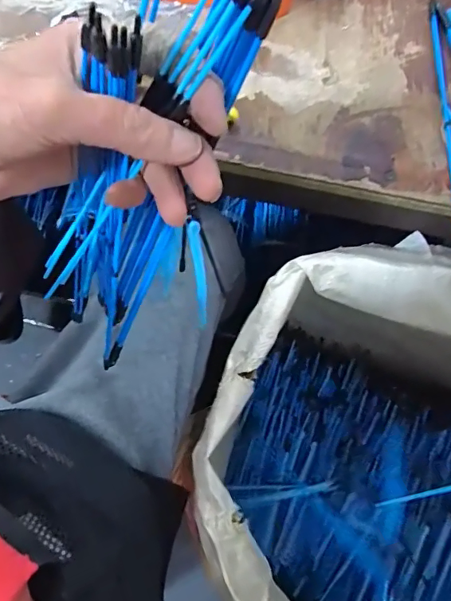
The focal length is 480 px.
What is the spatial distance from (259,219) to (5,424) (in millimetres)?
709

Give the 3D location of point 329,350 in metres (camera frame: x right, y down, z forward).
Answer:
(0.143, 0.070, 0.667)

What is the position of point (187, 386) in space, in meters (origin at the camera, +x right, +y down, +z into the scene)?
(-0.035, 0.080, 0.439)

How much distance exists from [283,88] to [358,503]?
467 mm

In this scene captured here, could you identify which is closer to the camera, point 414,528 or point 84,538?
point 84,538

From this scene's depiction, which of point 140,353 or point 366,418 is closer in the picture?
point 140,353

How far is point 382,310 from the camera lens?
0.388 meters

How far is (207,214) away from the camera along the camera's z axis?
1.441 ft

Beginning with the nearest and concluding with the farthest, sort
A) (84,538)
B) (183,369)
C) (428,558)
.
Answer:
(84,538) → (183,369) → (428,558)

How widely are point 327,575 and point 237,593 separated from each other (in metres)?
0.290

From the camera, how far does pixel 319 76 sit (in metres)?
0.399

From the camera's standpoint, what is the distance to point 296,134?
1.250ft

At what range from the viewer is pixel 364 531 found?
56.7 cm

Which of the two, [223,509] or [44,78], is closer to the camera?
[44,78]

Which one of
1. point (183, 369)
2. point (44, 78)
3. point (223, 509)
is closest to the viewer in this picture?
point (44, 78)

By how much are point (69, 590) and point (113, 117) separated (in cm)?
26.3

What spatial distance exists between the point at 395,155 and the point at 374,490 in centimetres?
40.0

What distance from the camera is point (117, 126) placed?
200 millimetres

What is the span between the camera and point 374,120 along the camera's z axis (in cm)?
38.8

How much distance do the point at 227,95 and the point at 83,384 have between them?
0.935 feet

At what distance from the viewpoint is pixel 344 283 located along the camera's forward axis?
1.251 feet

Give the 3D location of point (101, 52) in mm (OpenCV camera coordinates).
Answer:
(-49, -97, 192)

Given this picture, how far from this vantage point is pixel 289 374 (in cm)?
61.6
